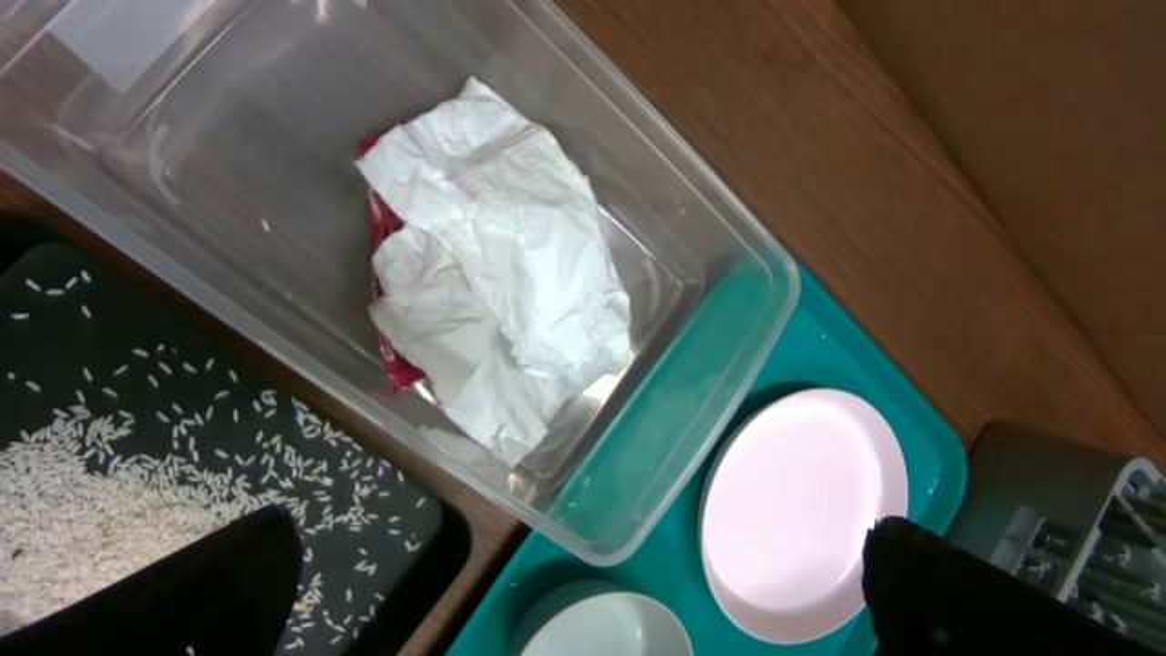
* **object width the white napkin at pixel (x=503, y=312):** 7.0in.
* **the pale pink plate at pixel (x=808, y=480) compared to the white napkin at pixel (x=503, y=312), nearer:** The white napkin.
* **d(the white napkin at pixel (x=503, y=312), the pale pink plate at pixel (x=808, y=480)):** 11.0in.
